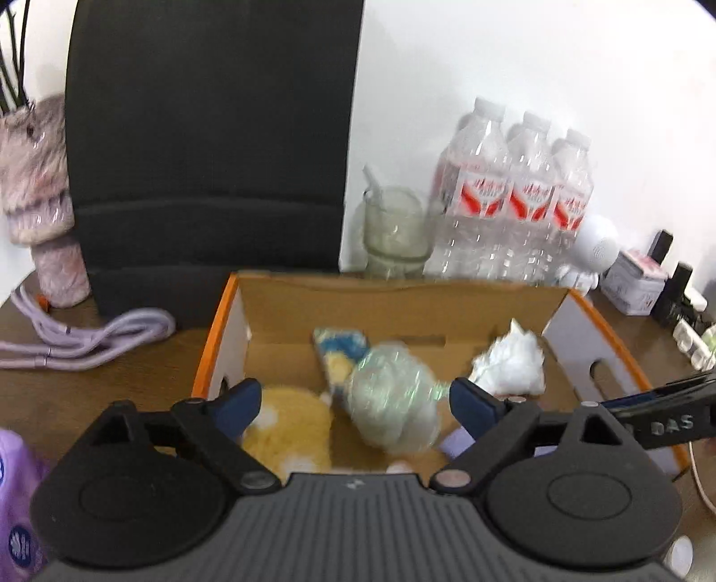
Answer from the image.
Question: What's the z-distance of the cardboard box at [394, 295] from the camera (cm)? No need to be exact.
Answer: Somewhere near 27 cm.

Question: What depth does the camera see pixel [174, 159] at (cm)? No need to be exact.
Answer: Maybe 21 cm.

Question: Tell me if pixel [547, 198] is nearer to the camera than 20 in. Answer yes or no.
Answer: Yes

